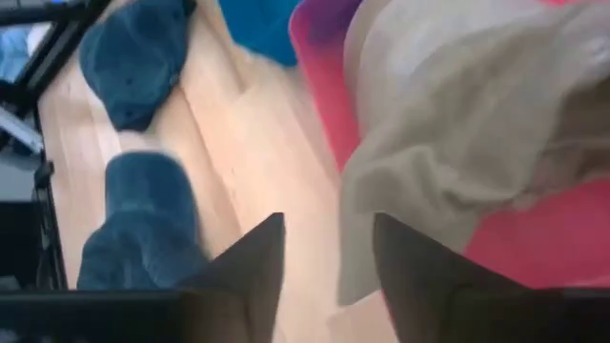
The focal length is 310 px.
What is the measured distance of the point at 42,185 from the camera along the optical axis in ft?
1.798

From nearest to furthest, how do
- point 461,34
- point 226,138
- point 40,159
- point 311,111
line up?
point 461,34
point 311,111
point 226,138
point 40,159

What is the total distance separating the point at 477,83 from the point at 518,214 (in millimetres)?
124

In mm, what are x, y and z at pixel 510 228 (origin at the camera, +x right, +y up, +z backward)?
(144, -38, -212)

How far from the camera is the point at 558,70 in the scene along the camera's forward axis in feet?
0.402

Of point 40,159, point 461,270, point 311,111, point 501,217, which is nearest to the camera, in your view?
point 461,270

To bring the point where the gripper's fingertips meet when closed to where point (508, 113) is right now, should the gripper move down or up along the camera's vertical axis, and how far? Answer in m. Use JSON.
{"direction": "up", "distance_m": 0.044}

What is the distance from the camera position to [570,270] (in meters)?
0.193

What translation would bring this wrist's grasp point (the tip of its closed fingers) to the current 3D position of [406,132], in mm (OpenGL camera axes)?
(36, 37, -30)

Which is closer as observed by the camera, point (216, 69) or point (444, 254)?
point (444, 254)

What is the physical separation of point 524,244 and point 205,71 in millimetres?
363

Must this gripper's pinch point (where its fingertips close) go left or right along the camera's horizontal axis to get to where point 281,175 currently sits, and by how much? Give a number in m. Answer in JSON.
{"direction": "left", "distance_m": 0.031}

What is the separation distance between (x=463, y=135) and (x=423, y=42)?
6.5cm

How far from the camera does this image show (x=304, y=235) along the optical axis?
0.944ft

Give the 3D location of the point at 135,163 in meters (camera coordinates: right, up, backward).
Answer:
(-0.196, 0.012, -0.361)

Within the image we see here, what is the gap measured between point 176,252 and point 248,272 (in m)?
0.273

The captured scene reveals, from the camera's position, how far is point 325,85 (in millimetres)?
249

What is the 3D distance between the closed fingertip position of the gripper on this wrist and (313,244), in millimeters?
179

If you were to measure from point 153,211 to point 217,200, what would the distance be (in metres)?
0.069

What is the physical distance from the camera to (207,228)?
34.6cm

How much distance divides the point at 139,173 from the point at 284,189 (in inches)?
7.04

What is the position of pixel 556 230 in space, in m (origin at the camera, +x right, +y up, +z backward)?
(0.167, -0.037, -0.200)

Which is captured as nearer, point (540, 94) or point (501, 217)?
point (540, 94)

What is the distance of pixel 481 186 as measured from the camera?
0.420 feet

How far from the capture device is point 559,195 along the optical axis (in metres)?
0.200

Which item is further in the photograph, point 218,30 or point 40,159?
point 40,159

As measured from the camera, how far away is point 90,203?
0.471 meters
